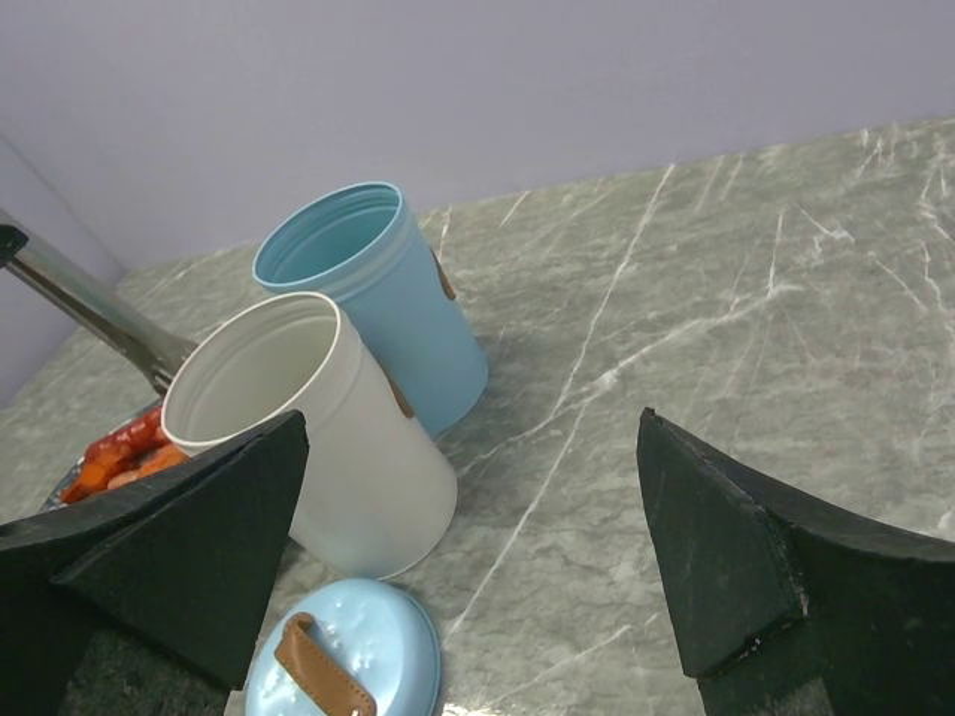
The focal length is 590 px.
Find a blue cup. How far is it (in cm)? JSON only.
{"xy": [375, 299], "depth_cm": 35.8}
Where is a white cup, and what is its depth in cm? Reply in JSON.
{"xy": [373, 485], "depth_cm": 31.8}
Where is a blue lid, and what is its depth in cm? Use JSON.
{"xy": [345, 663], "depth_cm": 30.7}
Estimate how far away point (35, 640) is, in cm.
6.3
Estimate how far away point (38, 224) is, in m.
0.791
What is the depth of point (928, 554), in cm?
6.1
